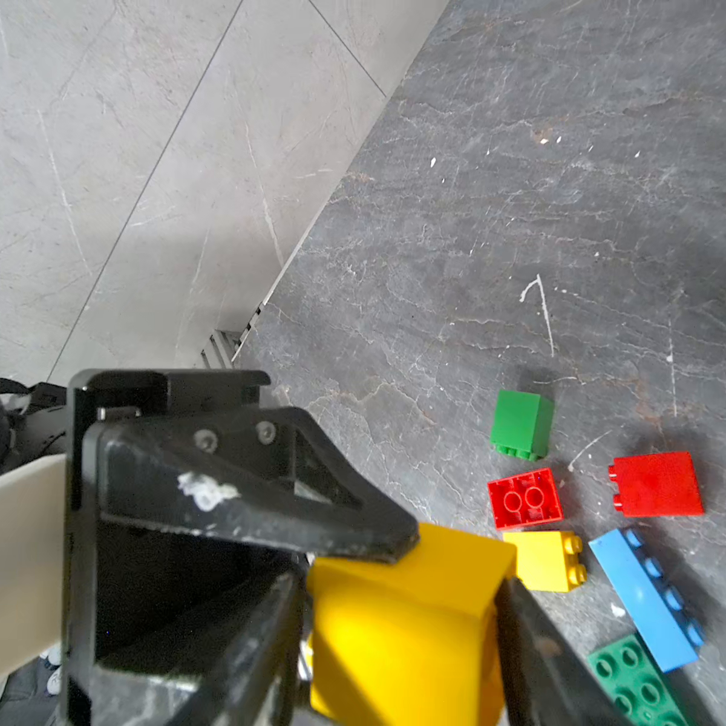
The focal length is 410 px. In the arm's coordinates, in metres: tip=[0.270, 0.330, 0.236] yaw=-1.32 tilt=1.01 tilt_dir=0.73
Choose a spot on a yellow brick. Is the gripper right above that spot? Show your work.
Yellow brick: at (410, 642)
Where the gripper would land: (596, 566)
Error right in the image ≈ 0.008 m, ignoring height (the point only appears left of the landing spot because of the viewpoint)
Error up in the image ≈ -0.006 m
Image right, in the arm's axes = (cos(yaw), sin(yaw)) = (cos(-1.32), sin(-1.32)) = (0.248, -0.969)
Image up, in the arm's axes = (-sin(yaw), cos(yaw)) = (0.969, 0.248)
Move = error right × image right + error up × image up = 0.008 × (0.248, -0.969) + (-0.006) × (0.969, 0.248) = (-0.004, -0.009) m
Target = tip + move = (0.270, 0.330) + (-0.004, -0.009) = (0.266, 0.321) m
Distance to move = √((-0.004)² + (-0.009)²) = 0.010 m
Lined up (within 0.02 m)? 0.010 < 0.02, so yes
